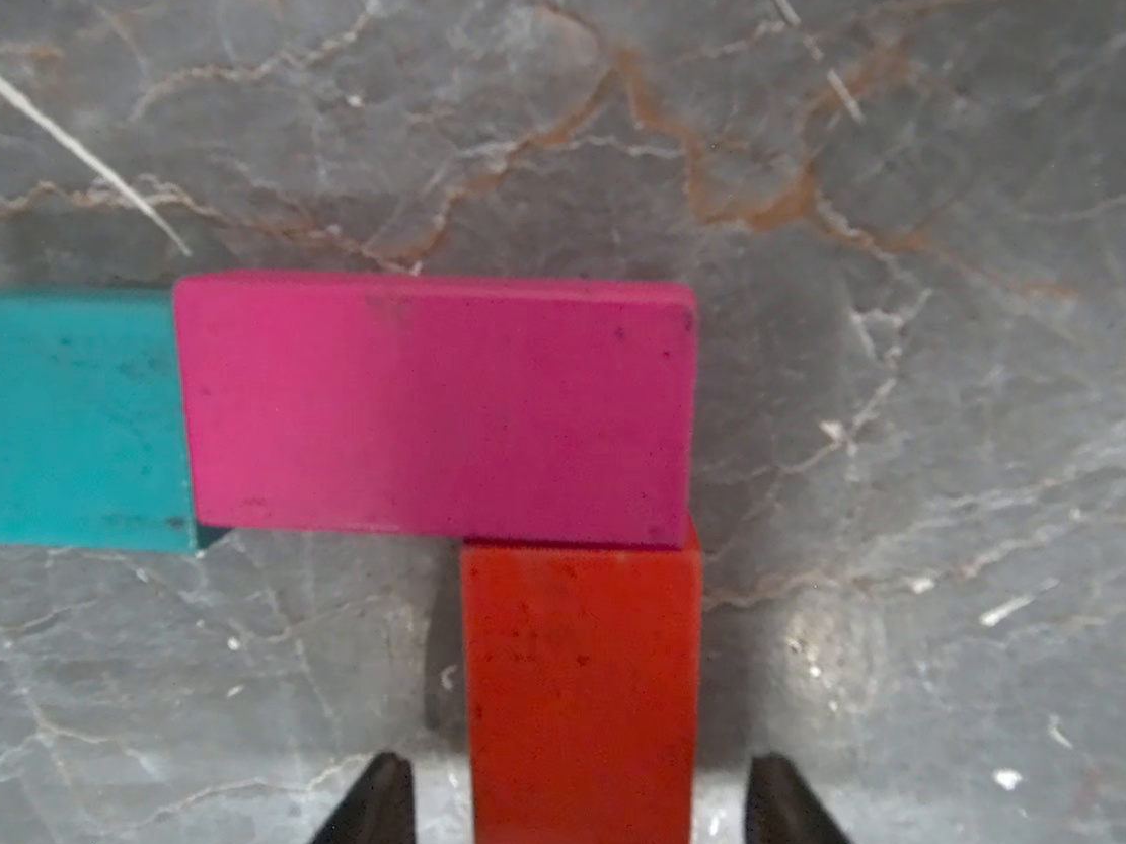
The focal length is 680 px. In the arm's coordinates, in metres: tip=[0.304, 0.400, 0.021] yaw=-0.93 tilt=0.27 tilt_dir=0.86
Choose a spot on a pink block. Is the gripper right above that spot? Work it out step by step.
Pink block: pixel (391, 404)
Going straight down, the gripper lands at: (599, 784)
Gap right in the picture: about -0.025 m
Gap up in the picture: about 0.051 m
Picture right, in the arm's axes = (cos(yaw), sin(yaw)) = (cos(-0.93), sin(-0.93)) = (0.598, -0.802)
Picture up, in the arm's axes = (-sin(yaw), cos(yaw)) = (0.802, 0.598)
Move = gap right * picture right + gap up * picture up = -0.025 * (0.598, -0.802) + 0.051 * (0.802, 0.598) = (0.026, 0.051) m
Goal = tip + move = (0.304, 0.400) + (0.026, 0.051) = (0.330, 0.451) m
Length of the move = sqrt(0.026^2 + 0.051^2) = 0.057 m
Lined up (within 0.02 m)? 0.057 >= 0.02, so no
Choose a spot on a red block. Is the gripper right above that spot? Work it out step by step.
Red block: pixel (580, 624)
Going straight down, the gripper lands at: (599, 784)
Gap right in the picture: about -0.003 m
Gap up in the picture: about 0.026 m
Picture right, in the arm's axes = (cos(yaw), sin(yaw)) = (cos(-0.93), sin(-0.93)) = (0.598, -0.802)
Picture up, in the arm's axes = (-sin(yaw), cos(yaw)) = (0.802, 0.598)
Move = gap right * picture right + gap up * picture up = -0.003 * (0.598, -0.802) + 0.026 * (0.802, 0.598) = (0.019, 0.018) m
Goal = tip + move = (0.304, 0.400) + (0.019, 0.018) = (0.323, 0.418) m
Length of the move = sqrt(0.019^2 + 0.018^2) = 0.026 m
Lined up (within 0.02 m)? 0.026 >= 0.02, so no
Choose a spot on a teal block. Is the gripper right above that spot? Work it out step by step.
Teal block: pixel (60, 362)
Going straight down, the gripper lands at: (599, 784)
Gap right in the picture: about -0.065 m
Gap up in the picture: about 0.056 m
Picture right, in the arm's axes = (cos(yaw), sin(yaw)) = (cos(-0.93), sin(-0.93)) = (0.598, -0.802)
Picture up, in the arm's axes = (-sin(yaw), cos(yaw)) = (0.802, 0.598)
Move = gap right * picture right + gap up * picture up = -0.065 * (0.598, -0.802) + 0.056 * (0.802, 0.598) = (0.006, 0.086) m
Goal = tip + move = (0.304, 0.400) + (0.006, 0.086) = (0.310, 0.486) m
Length of the move = sqrt(0.006^2 + 0.086^2) = 0.086 m
Lined up (within 0.02 m)? 0.086 >= 0.02, so no
